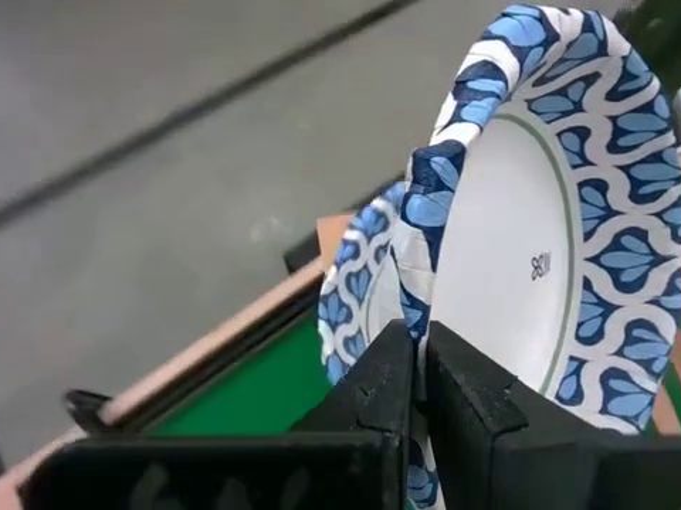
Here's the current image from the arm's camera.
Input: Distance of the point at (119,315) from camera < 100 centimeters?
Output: no
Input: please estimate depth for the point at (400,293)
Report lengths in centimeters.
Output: about 9.3 centimeters
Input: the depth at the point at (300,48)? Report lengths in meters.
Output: about 1.866 meters
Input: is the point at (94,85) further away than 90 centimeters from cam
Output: yes
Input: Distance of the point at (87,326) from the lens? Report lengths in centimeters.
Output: about 146.4 centimeters
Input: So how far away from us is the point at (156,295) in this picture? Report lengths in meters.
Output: about 1.486 meters
